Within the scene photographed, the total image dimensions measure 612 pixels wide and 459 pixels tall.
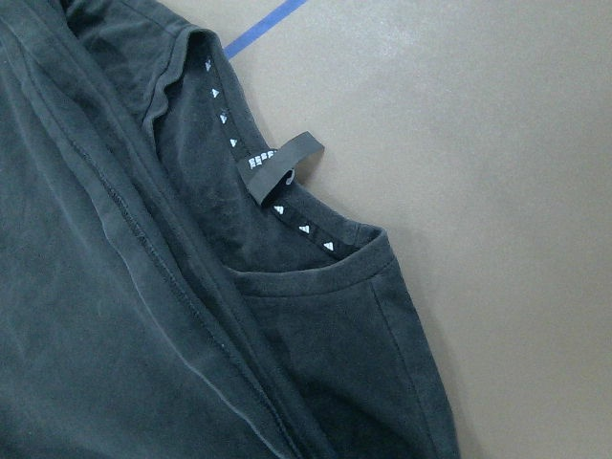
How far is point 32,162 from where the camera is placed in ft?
1.108

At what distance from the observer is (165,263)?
0.268m

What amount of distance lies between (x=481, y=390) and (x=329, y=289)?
0.305ft

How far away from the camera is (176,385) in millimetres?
267

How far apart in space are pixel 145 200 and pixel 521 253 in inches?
8.97

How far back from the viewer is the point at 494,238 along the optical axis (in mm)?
234

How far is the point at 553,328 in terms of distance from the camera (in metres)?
0.219

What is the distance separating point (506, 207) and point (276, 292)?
136 mm

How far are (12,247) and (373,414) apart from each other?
28.6cm

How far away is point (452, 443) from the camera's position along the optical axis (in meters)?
0.218

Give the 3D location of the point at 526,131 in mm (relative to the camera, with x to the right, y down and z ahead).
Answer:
(118, -52, 237)

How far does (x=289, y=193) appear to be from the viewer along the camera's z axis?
0.266 m

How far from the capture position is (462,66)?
253 millimetres

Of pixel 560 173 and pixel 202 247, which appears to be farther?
pixel 202 247

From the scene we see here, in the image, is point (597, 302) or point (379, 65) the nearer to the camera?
point (597, 302)

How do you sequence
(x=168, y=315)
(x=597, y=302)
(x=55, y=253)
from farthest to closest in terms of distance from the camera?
1. (x=55, y=253)
2. (x=168, y=315)
3. (x=597, y=302)

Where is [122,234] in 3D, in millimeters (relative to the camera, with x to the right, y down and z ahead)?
(-117, 4, 281)

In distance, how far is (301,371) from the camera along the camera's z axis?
9.71 inches

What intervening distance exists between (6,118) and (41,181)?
73mm

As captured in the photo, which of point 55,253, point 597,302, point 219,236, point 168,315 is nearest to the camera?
point 597,302

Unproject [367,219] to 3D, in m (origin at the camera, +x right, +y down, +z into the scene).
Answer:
(0.035, -0.005, 0.257)

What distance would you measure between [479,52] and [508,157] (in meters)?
0.064

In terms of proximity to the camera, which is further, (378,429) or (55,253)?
(55,253)
